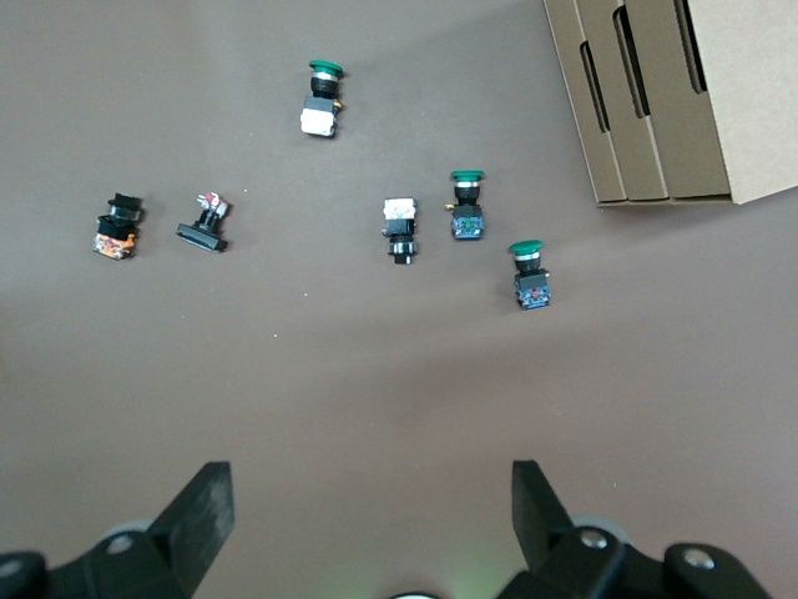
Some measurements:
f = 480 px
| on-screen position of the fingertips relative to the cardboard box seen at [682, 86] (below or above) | below |
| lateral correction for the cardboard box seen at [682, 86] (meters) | 0.21 right |
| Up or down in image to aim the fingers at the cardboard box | up |
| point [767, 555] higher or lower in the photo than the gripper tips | lower |
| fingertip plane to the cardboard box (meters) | 0.20 |
